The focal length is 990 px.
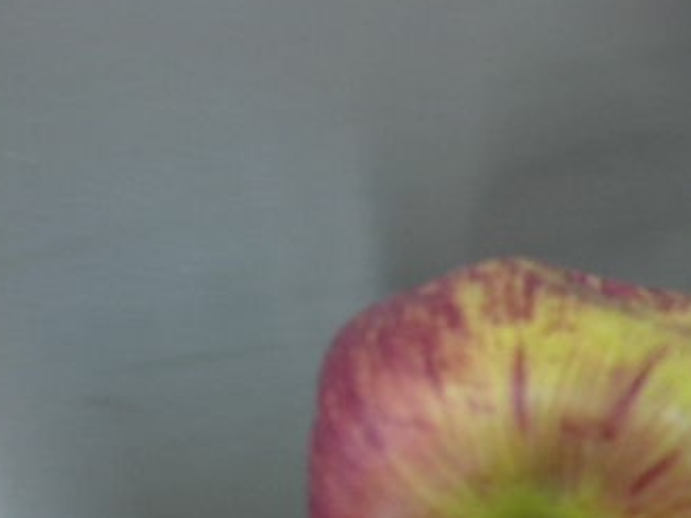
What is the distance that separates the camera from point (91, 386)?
21.5 cm

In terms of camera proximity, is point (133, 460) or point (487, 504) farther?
point (133, 460)

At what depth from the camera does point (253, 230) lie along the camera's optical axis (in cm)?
20.7

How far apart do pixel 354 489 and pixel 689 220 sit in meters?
0.119

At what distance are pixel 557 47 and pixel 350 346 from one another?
10.2 centimetres

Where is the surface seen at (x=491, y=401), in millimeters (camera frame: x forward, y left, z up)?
(104, -16, -15)

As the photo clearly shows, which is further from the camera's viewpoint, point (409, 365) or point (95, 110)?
point (95, 110)

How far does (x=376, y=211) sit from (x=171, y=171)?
4.3 centimetres

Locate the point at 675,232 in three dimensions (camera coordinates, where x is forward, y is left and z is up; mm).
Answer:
(201, -69, 6)

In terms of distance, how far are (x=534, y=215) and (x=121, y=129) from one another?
8.7 centimetres

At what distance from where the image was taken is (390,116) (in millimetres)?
201

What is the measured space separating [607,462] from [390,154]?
0.111 m

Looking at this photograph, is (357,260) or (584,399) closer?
(584,399)

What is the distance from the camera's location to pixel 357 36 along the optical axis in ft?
0.653

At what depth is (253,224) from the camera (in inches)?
8.14

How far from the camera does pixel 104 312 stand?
0.697 ft

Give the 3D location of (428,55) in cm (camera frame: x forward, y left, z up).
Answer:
(19.8, -1.7, 4.1)

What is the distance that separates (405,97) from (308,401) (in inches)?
2.65

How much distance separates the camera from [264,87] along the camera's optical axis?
0.202 m

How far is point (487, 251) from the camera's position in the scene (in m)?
0.203

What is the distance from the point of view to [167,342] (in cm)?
21.2
